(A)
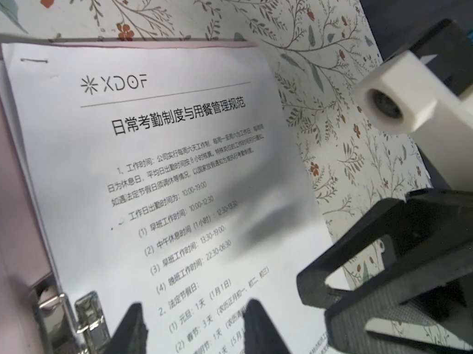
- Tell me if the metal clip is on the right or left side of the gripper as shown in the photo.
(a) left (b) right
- (a) left
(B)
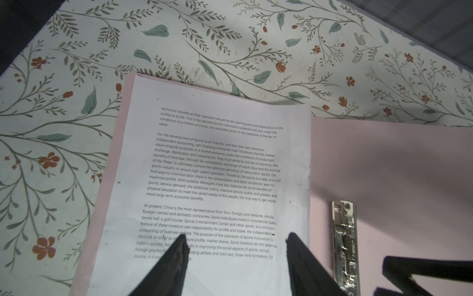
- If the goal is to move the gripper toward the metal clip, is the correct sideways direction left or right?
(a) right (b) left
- (a) right
